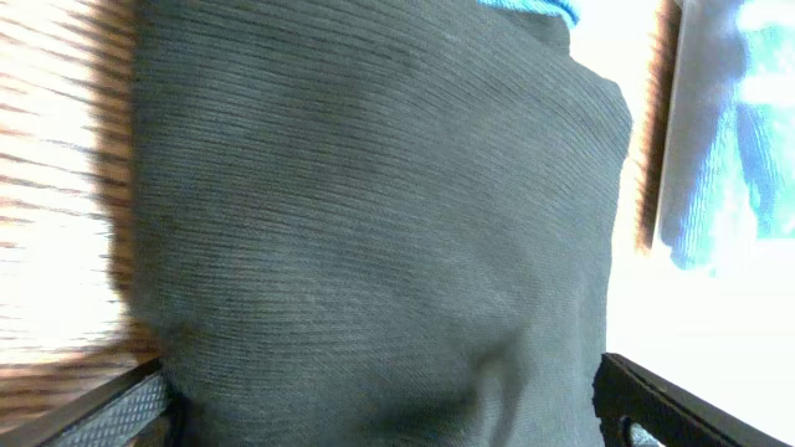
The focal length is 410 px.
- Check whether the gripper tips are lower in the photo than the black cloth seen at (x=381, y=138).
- Yes.
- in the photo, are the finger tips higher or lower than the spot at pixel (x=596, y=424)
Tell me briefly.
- The finger tips are higher in the photo.
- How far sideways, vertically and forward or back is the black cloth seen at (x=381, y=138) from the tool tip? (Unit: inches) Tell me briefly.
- Travel 0.1 inches to the left, 2.0 inches up and 0.4 inches forward.
